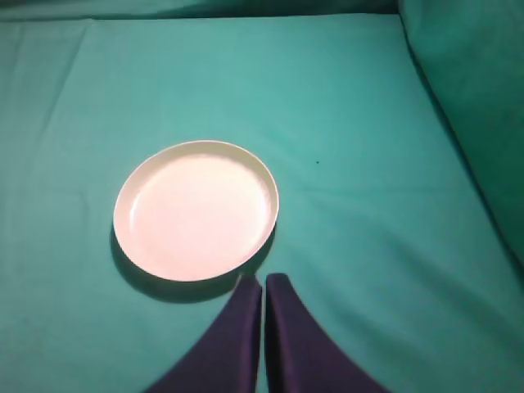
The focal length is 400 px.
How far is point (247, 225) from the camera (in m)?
0.457
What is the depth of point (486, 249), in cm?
43.2
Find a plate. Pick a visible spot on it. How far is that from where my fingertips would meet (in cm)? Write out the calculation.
Where the fingertips would meet: at (259, 265), depth ≈ 12.1 cm
Plate: at (195, 213), depth ≈ 47.1 cm
Ahead = object depth − fingertip depth = 47.1 − 12.1 = 35.0 cm
Right of the fingertips ≈ -7.9 cm
Down from the fingertips ≈ 1.2 cm
Distance = √(ahead² + right² + down²) = √(35.0² + (-7.9)² + 1.2²) = 35.9 cm
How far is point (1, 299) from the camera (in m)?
0.417
